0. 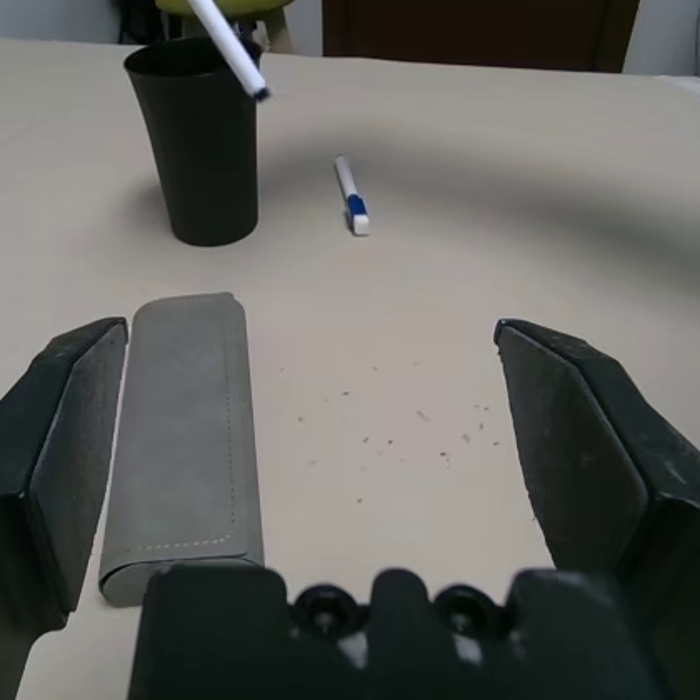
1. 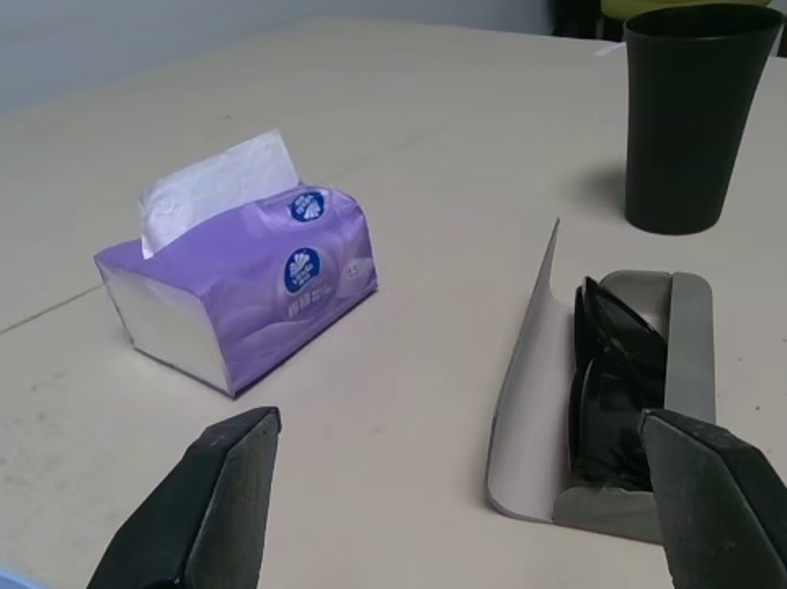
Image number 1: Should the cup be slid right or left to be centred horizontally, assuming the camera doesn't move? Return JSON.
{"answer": "left"}

